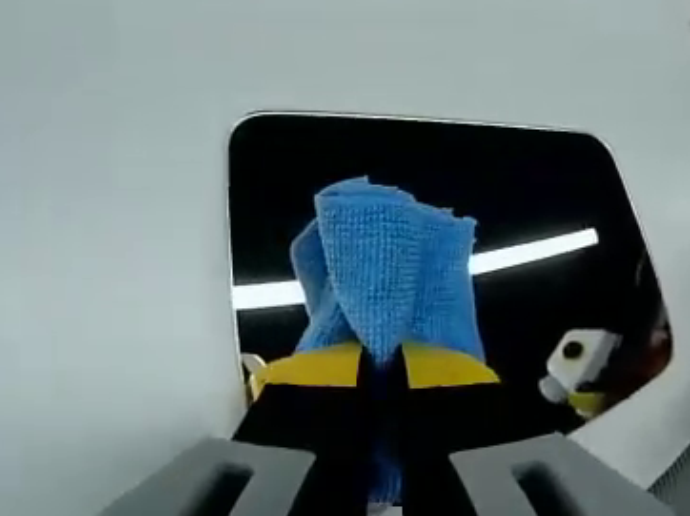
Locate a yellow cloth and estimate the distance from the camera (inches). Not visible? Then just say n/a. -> n/a
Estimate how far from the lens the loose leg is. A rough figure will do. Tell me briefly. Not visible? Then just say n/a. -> n/a
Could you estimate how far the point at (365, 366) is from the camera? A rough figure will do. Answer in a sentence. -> By my estimate, the point at (365, 366) is 5 in from the camera.
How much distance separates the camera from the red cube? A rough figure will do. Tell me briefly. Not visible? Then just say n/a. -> n/a
